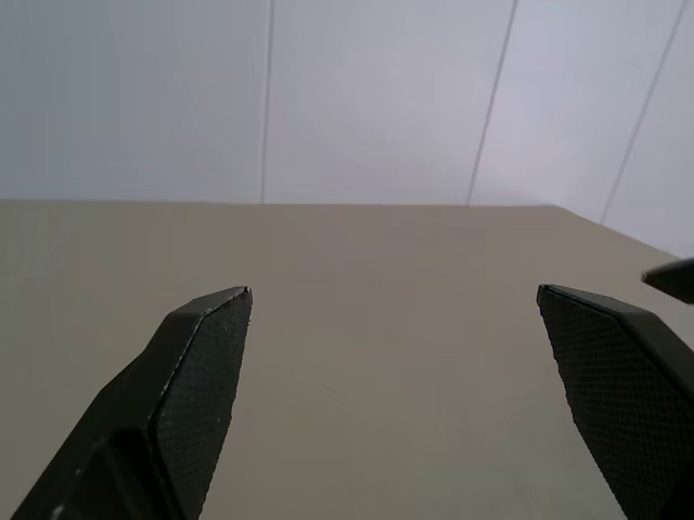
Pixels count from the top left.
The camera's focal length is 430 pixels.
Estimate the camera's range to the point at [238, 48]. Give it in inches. The camera is 22.6 in from the point at [238, 48].
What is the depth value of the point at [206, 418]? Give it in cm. Roughly 7.5 cm.
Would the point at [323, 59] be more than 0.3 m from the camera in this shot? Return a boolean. True
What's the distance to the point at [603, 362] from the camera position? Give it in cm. Its depth is about 7.8 cm.
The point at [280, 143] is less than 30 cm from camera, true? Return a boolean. False
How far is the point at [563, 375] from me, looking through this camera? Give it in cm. That's 9.4 cm.
